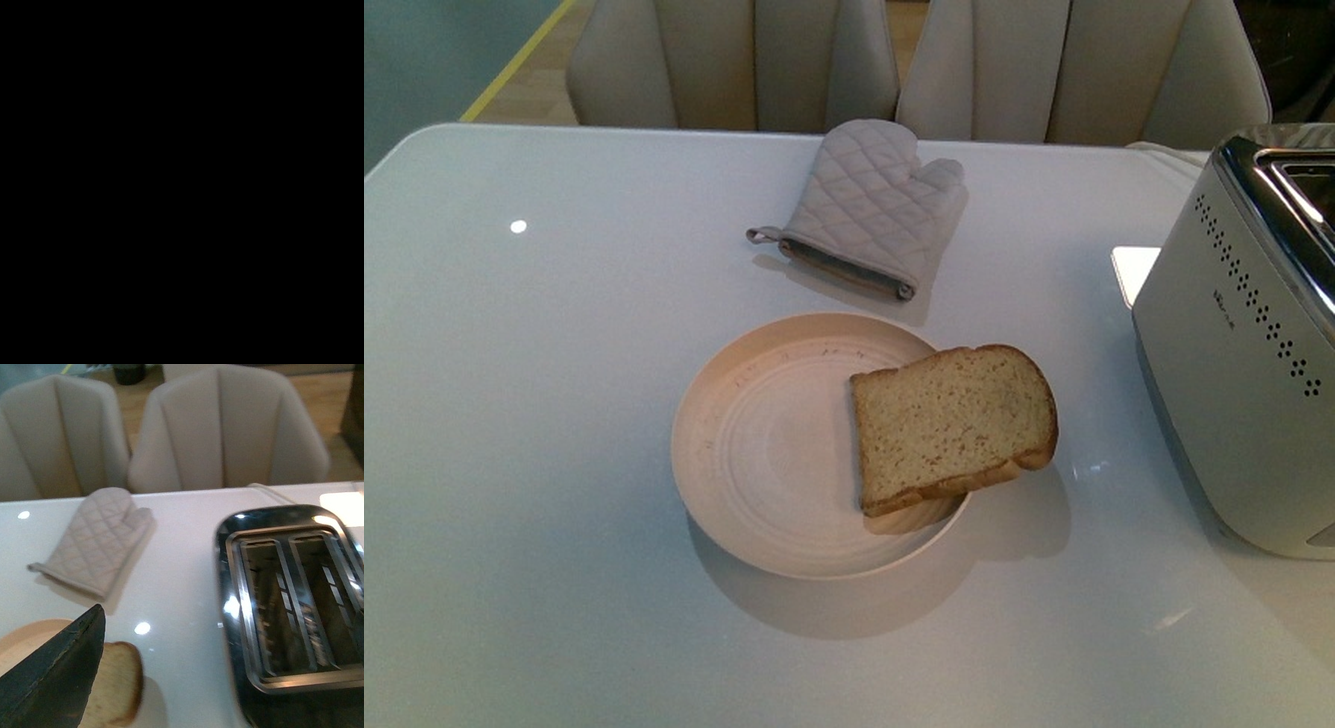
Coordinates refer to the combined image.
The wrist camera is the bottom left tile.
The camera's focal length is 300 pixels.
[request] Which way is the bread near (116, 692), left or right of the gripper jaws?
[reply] left
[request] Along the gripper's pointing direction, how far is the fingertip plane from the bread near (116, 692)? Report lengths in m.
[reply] 0.145
